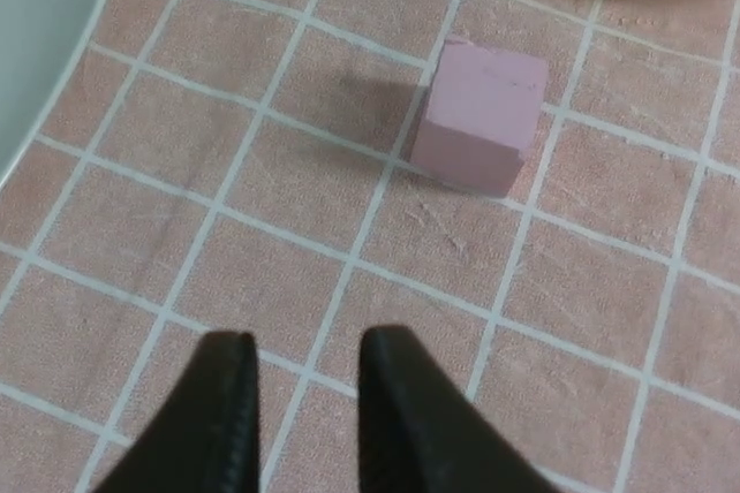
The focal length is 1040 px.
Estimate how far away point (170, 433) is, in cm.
9.1
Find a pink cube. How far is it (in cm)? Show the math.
Location: (483, 108)
Edge pixels: (460, 186), (500, 49)
Apparent size = sqrt((500 - 460)^2 + (186 - 49)^2) = 143 px
Physical size ≈ 4.7 cm
Depth = focal length * physical size / apparent size = 1040 * 4.7 / 143 = 34.2 cm
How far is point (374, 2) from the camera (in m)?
0.381
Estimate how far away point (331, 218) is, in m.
0.342
